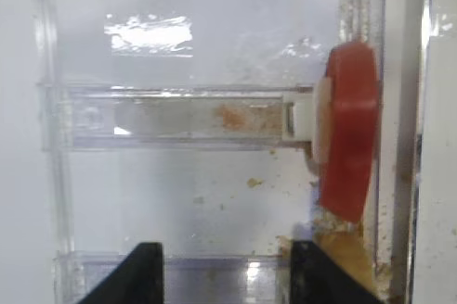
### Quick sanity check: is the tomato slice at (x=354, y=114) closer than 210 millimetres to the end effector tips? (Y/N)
Y

